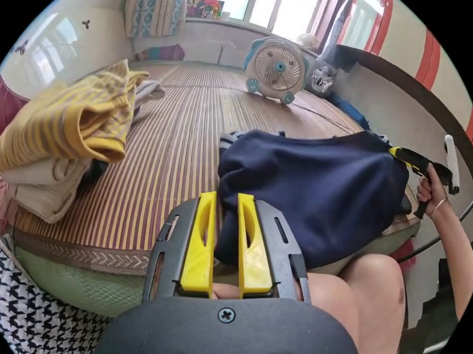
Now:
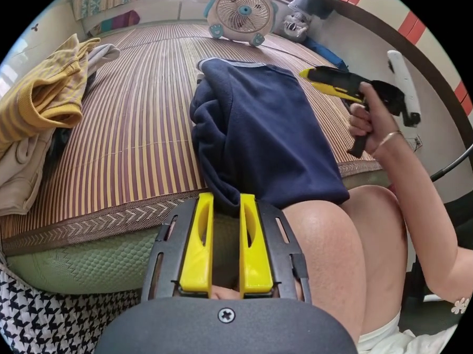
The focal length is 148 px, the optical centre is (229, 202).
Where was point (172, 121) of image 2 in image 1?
[206, 181]
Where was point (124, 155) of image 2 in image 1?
[159, 205]
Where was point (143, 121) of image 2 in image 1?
[180, 176]
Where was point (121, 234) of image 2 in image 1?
[144, 276]
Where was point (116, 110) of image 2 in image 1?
[156, 155]
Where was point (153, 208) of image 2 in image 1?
hidden
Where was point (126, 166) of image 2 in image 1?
[159, 216]
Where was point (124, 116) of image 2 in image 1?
[163, 164]
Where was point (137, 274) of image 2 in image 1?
hidden
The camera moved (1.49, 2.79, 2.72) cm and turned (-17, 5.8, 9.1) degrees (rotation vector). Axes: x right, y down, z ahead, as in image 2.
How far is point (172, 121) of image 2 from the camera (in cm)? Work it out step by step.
Same point in image 1: (206, 181)
Lens distortion: too large to triangulate
Estimated depth ≈ 20.9 cm
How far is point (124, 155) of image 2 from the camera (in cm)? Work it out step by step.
Same point in image 1: (159, 205)
Lens distortion: too large to triangulate
Estimated depth ≈ 17.6 cm
